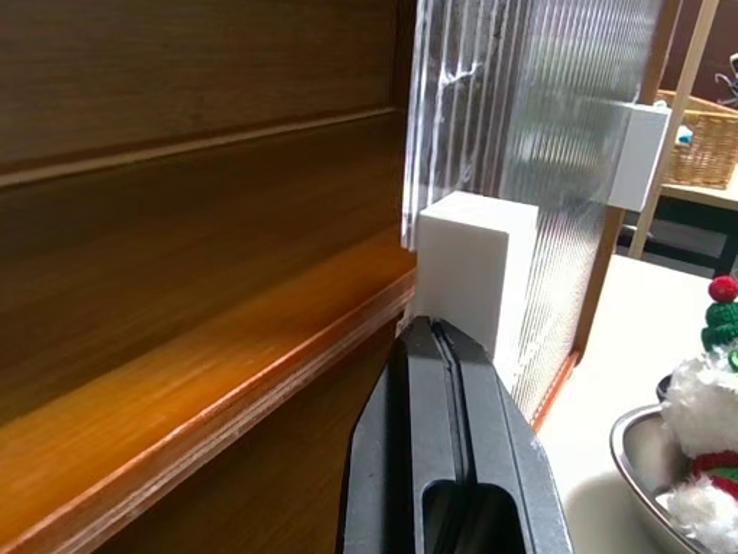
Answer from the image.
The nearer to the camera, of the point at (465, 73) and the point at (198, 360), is the point at (465, 73).
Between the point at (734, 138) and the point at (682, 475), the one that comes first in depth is the point at (682, 475).
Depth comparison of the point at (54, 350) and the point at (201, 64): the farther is the point at (201, 64).
